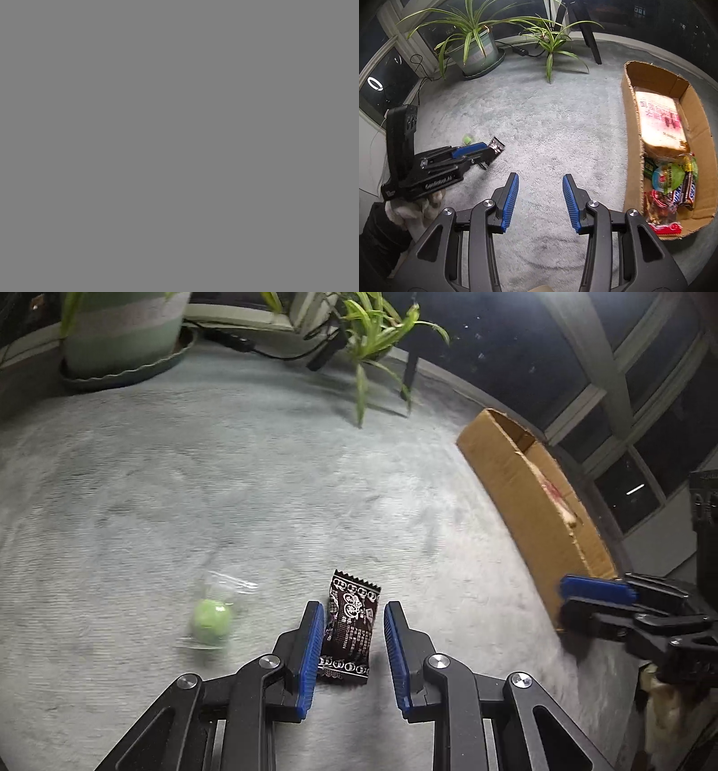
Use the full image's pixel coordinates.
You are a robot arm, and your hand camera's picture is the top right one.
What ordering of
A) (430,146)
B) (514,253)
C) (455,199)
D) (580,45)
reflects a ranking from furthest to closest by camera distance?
(580,45) → (430,146) → (455,199) → (514,253)

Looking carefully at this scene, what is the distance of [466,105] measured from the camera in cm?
29.3

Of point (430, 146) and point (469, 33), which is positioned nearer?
point (469, 33)

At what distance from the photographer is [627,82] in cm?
16.0

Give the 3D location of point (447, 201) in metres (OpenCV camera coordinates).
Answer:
(-0.169, 0.108, 0.196)

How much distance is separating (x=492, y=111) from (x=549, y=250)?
258 millimetres

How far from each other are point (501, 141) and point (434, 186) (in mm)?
133

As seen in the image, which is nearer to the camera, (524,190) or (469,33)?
(524,190)

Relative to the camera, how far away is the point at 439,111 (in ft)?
1.048

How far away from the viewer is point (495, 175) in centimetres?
20.0

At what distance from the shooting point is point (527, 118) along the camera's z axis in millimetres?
233

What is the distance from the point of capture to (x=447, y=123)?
285 millimetres

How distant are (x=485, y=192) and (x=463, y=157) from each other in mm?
68

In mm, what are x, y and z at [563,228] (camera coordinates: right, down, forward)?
(30, 110, 149)

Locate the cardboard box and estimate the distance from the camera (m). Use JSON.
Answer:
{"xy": [631, 126], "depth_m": 0.152}

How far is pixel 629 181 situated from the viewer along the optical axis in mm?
143

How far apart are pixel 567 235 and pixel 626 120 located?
19.1 centimetres

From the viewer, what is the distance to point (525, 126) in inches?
8.94
